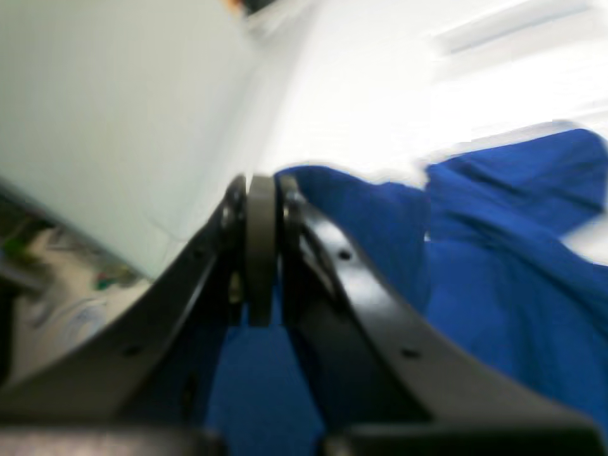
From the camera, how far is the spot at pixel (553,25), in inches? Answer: 21.3 in
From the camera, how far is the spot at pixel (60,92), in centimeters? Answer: 51.6 cm
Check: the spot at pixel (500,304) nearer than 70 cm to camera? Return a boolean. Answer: true
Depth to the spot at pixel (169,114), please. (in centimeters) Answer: 69.2 cm
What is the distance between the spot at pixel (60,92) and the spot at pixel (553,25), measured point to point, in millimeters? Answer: 756 mm
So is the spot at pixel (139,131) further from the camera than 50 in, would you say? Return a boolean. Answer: false
